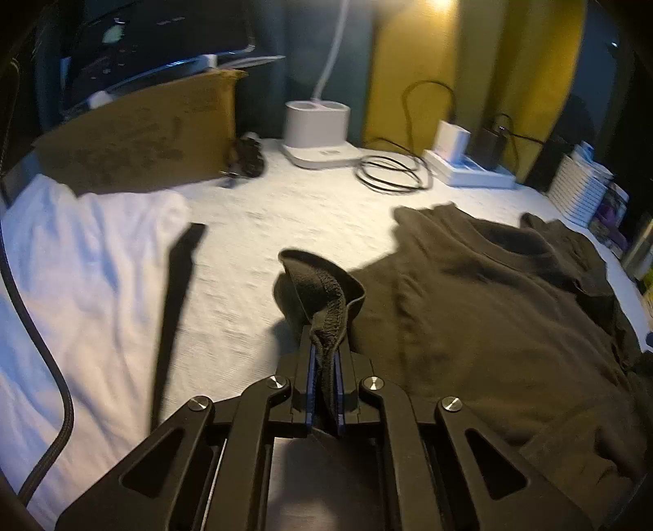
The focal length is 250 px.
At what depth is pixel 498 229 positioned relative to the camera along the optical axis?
217 millimetres

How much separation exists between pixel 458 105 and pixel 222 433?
0.46m

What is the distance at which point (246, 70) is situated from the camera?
0.844 ft

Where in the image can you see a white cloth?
[74, 261]

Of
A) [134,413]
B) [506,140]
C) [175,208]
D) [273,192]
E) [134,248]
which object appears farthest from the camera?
[506,140]

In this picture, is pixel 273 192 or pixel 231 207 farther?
pixel 273 192

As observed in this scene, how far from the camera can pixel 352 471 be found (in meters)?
0.10

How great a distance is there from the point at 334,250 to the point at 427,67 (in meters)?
0.30

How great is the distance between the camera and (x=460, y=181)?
318mm

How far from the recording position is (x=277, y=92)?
0.954ft

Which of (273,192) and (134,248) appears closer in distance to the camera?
(134,248)

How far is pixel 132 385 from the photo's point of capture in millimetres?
97

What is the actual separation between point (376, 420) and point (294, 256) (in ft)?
0.30

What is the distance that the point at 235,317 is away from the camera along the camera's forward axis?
157mm

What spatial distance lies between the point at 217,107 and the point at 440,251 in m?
0.26

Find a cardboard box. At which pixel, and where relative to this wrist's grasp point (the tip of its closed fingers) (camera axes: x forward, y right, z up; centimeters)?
[139, 139], offset (5.7, -20.1, 17.6)

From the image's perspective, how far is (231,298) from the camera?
167mm

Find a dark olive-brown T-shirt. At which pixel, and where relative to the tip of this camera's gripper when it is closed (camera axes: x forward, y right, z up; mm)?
(481,310), offset (45, 128, 2)

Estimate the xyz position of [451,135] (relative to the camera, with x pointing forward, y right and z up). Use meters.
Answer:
(0.298, 0.186, 0.199)

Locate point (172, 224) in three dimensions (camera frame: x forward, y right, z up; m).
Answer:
(0.164, -0.118, 0.035)
